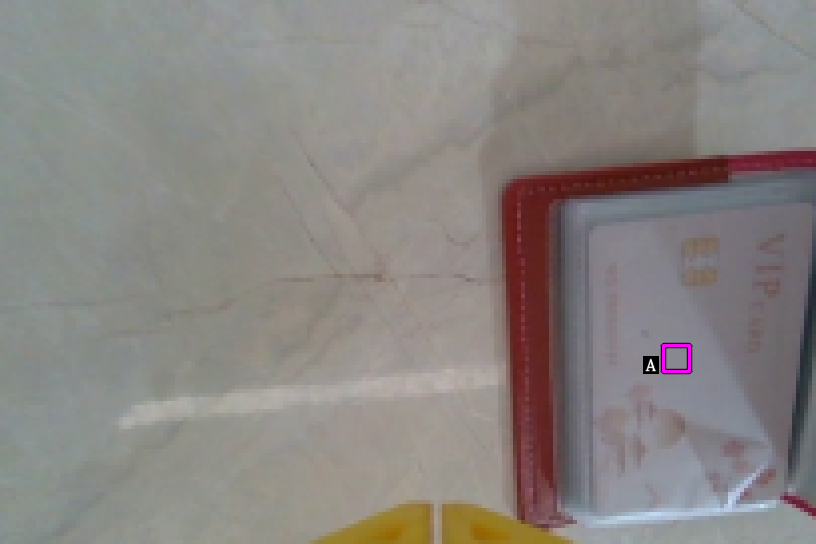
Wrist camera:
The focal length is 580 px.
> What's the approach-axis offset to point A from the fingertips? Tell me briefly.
Roughly 5.8 centimeters ahead of the tips.
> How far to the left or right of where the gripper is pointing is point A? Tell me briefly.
Roughly 6.1 centimeters to the right for point A.
